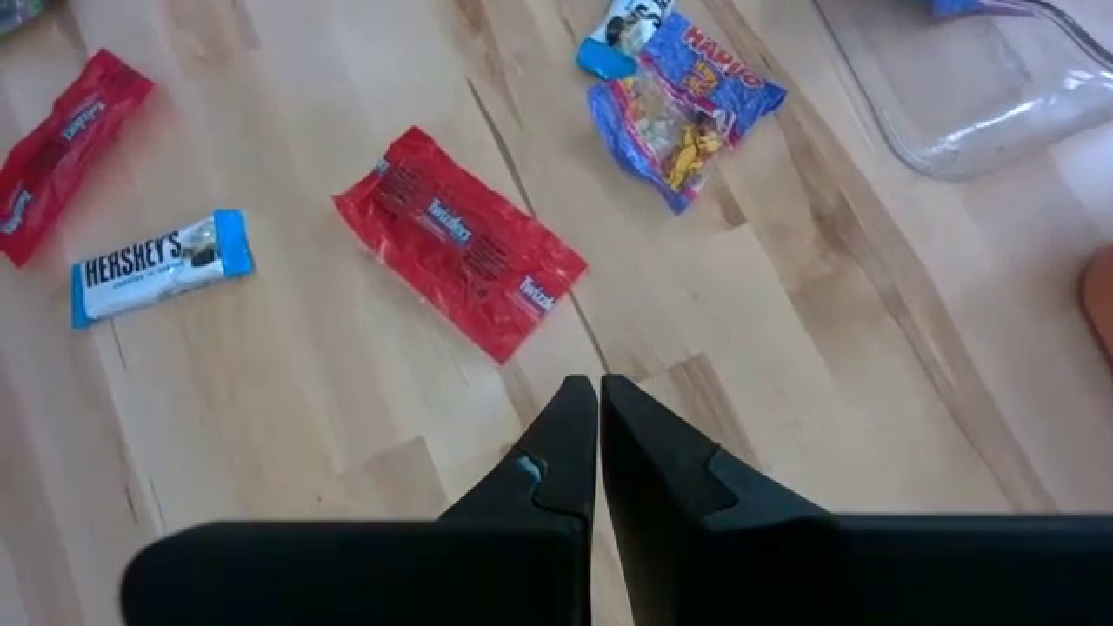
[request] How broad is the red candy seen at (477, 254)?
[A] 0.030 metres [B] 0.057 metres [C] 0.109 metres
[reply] B
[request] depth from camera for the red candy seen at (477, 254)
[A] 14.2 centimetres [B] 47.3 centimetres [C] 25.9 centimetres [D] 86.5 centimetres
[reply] C
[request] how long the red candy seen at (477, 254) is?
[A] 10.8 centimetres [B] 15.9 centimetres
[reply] A
